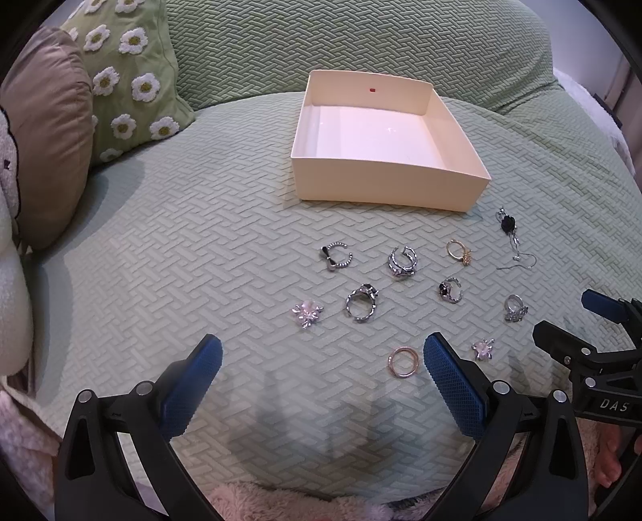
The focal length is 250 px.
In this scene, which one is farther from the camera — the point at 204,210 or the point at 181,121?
the point at 181,121

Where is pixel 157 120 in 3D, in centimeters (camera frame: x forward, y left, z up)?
(25.6, 23.8, 21.4)

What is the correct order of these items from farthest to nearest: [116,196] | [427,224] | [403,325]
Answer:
[116,196], [427,224], [403,325]

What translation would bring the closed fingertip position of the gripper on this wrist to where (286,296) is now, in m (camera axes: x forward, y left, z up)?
(0.047, 0.024, 0.012)

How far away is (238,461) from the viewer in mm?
124

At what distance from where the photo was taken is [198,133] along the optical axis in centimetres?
28.1

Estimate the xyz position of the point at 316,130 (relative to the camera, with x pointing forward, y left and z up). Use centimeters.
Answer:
(26.7, 0.4, 16.4)

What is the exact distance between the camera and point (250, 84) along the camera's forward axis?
0.313 meters

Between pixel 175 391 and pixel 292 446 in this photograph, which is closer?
pixel 175 391

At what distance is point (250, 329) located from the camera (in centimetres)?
16.7

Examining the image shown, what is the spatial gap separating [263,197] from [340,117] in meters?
0.166

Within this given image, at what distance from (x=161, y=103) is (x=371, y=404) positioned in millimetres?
432

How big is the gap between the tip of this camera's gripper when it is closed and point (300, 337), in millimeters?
40

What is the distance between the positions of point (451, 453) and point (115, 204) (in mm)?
432

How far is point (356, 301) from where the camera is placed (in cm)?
17.6

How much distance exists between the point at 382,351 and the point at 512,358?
0.398 ft

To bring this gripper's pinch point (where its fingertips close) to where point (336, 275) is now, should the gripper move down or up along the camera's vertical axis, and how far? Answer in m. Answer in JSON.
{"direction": "up", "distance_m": 0.027}

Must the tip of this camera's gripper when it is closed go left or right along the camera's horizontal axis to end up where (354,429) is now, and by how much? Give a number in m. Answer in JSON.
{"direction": "right", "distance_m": 0.023}

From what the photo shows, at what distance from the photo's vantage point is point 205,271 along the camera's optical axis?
186mm

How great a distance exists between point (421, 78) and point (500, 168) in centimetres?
21.9

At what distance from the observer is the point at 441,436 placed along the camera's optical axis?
0.131 meters

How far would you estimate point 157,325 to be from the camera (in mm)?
165

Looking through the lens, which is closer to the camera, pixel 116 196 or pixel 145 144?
pixel 116 196

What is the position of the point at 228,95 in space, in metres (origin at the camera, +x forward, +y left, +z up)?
(0.320, 0.154, 0.284)

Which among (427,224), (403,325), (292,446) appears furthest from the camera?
(427,224)

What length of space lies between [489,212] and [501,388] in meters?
0.217

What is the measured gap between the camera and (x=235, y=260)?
19.1 cm
